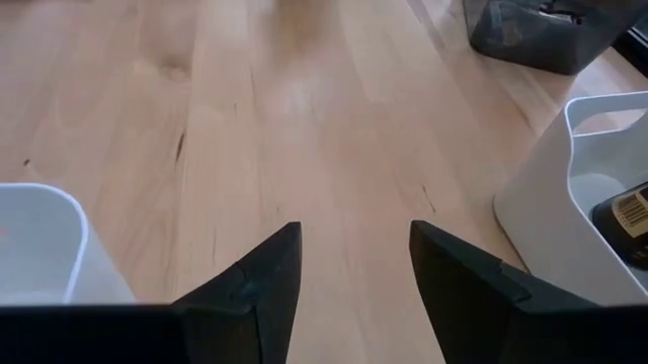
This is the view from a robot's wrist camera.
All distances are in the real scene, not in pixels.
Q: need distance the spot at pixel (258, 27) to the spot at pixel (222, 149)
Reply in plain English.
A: The spot at pixel (258, 27) and the spot at pixel (222, 149) are 155 mm apart.
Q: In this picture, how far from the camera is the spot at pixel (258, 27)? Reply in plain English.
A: The camera's distance to the spot at pixel (258, 27) comes out to 315 mm.
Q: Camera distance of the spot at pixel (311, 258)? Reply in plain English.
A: The depth of the spot at pixel (311, 258) is 189 mm.
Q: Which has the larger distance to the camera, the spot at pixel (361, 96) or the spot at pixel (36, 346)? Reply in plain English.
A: Of the spot at pixel (361, 96) and the spot at pixel (36, 346), the more remote from the camera is the spot at pixel (361, 96).
